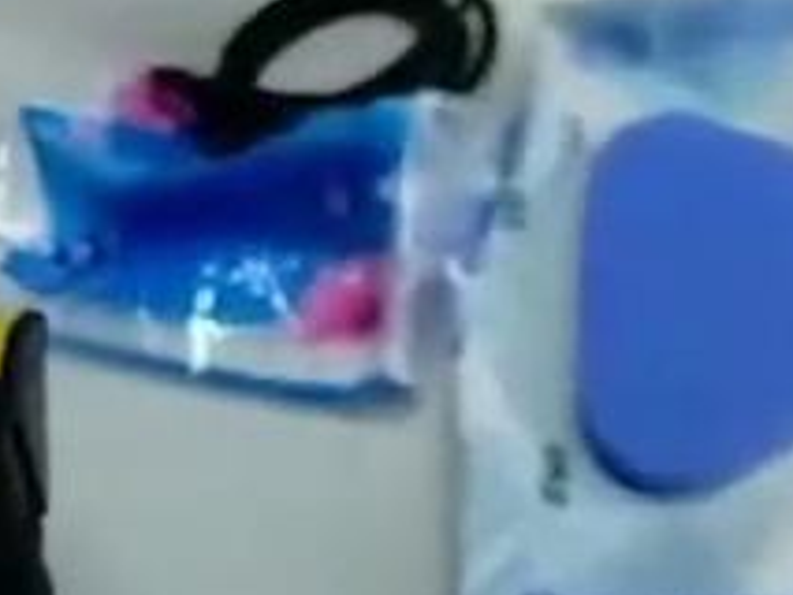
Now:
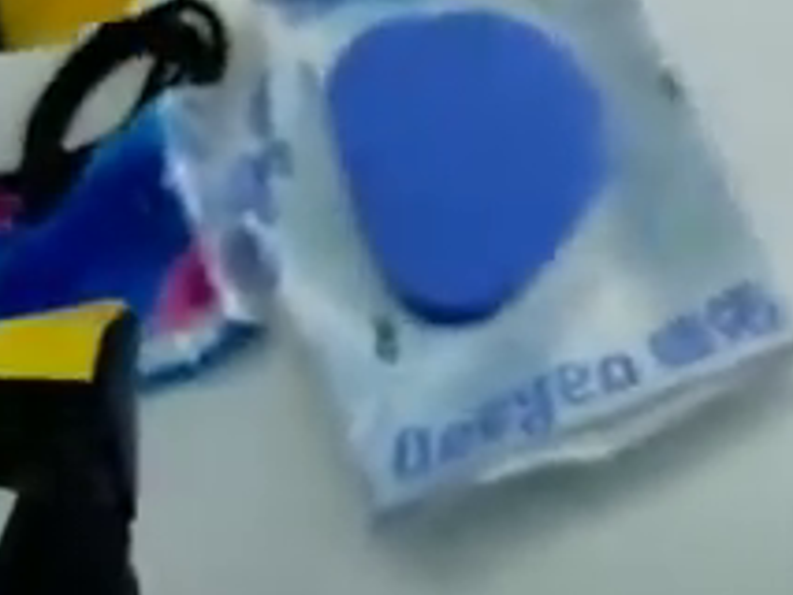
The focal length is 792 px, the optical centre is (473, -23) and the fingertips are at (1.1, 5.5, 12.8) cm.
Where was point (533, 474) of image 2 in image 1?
out of view
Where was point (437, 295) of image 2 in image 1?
[626, 450]
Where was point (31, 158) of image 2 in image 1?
[226, 73]
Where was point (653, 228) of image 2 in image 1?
out of view
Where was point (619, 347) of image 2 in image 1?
out of view
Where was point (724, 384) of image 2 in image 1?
out of view
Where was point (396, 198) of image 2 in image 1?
[622, 318]
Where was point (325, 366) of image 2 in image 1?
[472, 476]
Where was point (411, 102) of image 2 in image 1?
[679, 215]
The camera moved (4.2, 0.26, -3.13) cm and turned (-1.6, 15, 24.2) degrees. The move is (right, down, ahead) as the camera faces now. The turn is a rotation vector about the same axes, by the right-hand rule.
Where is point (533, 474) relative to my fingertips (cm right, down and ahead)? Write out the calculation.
In image 1: out of view, so can't triangulate
Depth by eye ≈ 15.2 cm
Right of the camera ≈ 1.3 cm
Down from the camera ≈ 11.2 cm
Offset = (right, down, depth) − fingertips = (1.3, 11.2, 15.2) − (1.1, 5.5, 12.8) = (0.2, 5.7, 2.4) cm
Would closing now pinch that exact spot? no
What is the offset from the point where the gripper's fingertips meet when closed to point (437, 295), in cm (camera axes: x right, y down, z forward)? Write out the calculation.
In image 1: (626, 450)
Lens distortion: too large to triangulate
Depth by eye ≈ 18.4 cm
Right of the camera ≈ -0.9 cm
Down from the camera ≈ 7.9 cm
Offset = (right, down, depth) − fingertips = (-0.9, 7.9, 18.4) − (1.1, 5.5, 12.8) = (-2.0, 2.4, 5.6) cm
Would closing now pinch that exact spot? no
